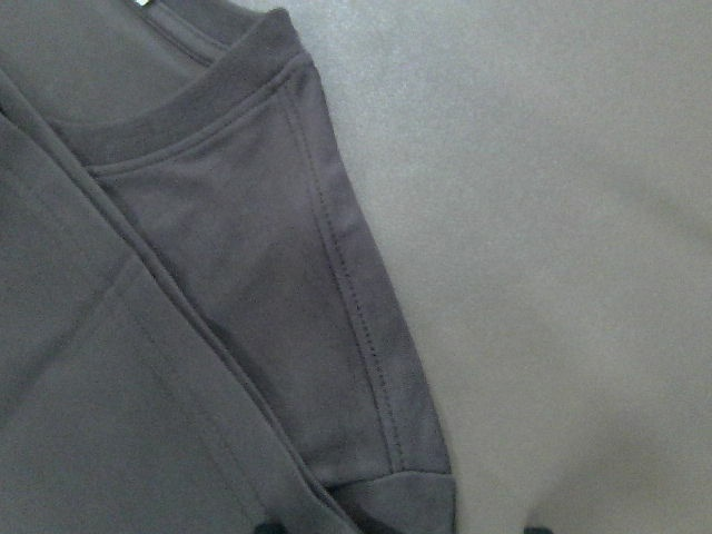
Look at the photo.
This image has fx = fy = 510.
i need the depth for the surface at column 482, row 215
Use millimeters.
Roughly 155 millimeters
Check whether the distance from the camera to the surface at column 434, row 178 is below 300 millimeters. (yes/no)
Yes
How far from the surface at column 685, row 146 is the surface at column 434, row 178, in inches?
Roughly 2.8 inches
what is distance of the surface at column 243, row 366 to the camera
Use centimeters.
Roughly 16.3 centimeters
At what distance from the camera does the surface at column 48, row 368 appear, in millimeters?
Roughly 179 millimeters
